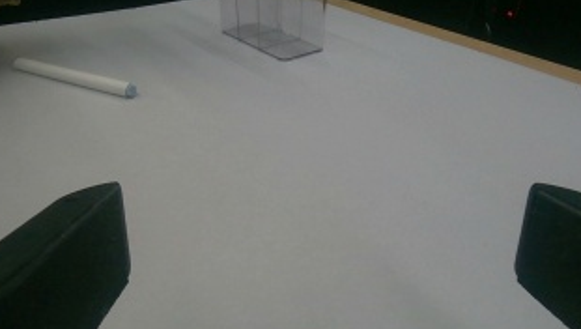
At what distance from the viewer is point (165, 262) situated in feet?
0.645

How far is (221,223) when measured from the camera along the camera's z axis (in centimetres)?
22.2

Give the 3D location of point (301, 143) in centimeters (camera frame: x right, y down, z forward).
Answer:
(0.8, -1.5, 29.5)

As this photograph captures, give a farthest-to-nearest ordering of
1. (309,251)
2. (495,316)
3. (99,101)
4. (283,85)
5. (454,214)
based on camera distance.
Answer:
(283,85), (99,101), (454,214), (309,251), (495,316)

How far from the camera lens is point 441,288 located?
0.629 feet

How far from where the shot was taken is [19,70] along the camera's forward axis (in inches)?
15.00

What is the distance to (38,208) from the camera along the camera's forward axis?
22.3 centimetres

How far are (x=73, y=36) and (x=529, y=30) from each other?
152.4 cm

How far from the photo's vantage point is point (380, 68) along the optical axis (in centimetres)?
42.0

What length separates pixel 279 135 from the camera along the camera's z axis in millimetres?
302

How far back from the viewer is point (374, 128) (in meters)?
0.318

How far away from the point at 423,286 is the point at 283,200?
0.296 ft

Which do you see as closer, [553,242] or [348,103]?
[553,242]

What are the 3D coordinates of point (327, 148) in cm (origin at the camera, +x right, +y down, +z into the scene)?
(2.6, -1.1, 29.0)

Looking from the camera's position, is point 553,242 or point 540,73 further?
point 540,73

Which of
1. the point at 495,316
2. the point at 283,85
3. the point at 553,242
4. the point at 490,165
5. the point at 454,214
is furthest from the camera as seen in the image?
the point at 283,85

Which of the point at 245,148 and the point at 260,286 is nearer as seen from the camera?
the point at 260,286

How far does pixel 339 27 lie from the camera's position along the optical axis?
536 mm

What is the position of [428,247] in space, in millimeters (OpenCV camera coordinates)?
(72, 44, 215)

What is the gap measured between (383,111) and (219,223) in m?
0.184

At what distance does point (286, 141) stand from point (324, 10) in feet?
0.653

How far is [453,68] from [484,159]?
17.1 cm

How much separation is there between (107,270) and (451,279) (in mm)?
167
